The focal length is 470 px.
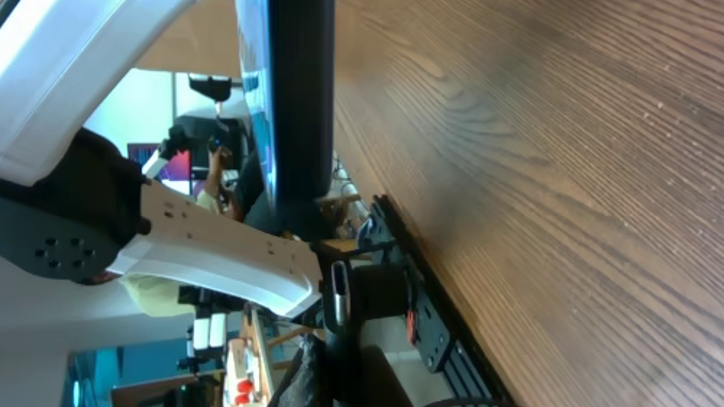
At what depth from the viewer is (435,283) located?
53.7 cm

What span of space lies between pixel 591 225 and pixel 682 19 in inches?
5.65

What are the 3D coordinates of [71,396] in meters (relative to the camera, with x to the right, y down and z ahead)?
(-2.217, 1.471, 3.543)

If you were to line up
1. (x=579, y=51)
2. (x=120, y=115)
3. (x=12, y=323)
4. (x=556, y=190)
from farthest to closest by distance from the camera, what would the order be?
(x=12, y=323)
(x=120, y=115)
(x=556, y=190)
(x=579, y=51)

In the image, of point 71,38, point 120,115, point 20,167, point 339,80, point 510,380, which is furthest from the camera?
point 120,115

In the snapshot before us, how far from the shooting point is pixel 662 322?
0.972ft

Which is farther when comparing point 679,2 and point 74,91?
point 679,2

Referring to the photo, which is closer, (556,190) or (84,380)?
(556,190)

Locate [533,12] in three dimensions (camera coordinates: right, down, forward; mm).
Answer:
(143, -160, 390)

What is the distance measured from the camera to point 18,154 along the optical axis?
25.7cm

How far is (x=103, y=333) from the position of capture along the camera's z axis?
374.9cm

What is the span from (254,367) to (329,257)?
1.38 meters

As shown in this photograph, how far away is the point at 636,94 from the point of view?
1.011ft

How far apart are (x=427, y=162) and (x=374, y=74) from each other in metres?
0.21

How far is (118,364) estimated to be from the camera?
370.1 centimetres

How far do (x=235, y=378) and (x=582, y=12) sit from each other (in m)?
1.77

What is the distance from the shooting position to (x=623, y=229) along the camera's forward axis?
12.60 inches

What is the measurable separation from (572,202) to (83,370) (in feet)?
13.79

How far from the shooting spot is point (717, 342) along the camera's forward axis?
10.48 inches

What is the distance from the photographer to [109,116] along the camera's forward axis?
10.638 ft

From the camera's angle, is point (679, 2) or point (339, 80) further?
point (339, 80)

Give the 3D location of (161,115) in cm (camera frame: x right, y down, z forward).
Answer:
(-144.5, -63.8, 334.5)

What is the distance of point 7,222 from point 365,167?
20.06 inches
